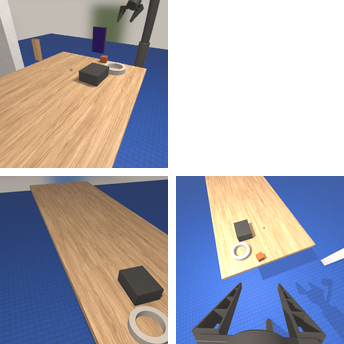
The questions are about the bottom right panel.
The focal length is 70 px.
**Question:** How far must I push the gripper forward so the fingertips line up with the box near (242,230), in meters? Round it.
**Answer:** Around 0.33 meters

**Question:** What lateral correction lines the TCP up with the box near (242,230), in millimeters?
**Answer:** Left 106 millimeters

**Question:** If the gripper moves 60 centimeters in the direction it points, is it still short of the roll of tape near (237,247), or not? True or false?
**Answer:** False

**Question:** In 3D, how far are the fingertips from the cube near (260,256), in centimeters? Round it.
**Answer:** Around 23 centimeters

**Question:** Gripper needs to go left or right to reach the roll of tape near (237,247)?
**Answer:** Left

